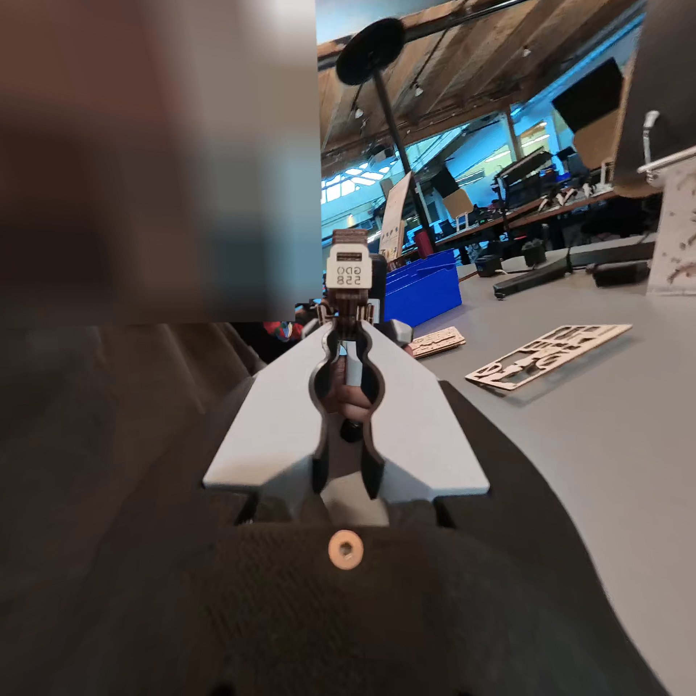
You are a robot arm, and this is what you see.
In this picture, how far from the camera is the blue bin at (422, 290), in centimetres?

69.5 centimetres.

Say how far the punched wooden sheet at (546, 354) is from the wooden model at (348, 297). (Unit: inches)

12.9 inches.

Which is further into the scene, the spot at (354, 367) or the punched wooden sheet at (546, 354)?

The punched wooden sheet at (546, 354).

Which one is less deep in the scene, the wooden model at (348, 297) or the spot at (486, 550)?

The spot at (486, 550).

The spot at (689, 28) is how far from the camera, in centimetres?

37.4 centimetres.

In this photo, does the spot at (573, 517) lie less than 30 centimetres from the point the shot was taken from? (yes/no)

Yes.

